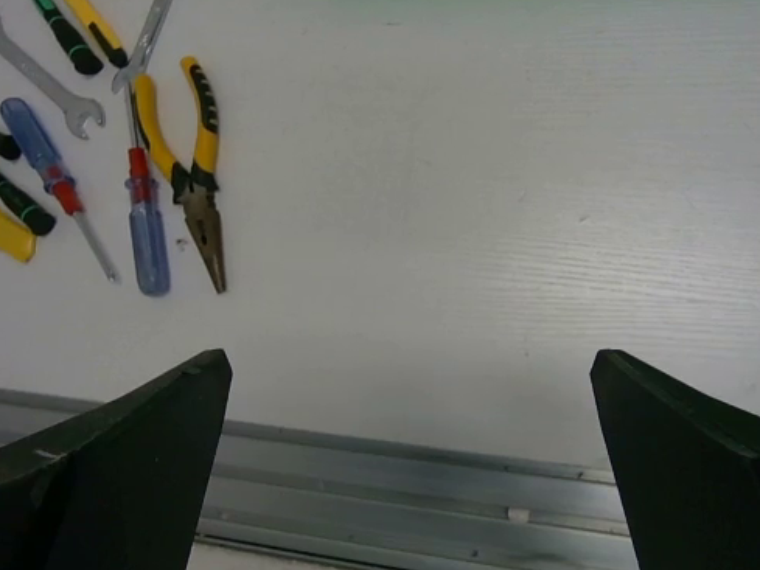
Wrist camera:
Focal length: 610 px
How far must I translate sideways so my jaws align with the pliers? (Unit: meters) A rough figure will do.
From here, 0.14 metres to the left.

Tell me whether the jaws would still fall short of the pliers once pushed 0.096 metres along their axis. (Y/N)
Y

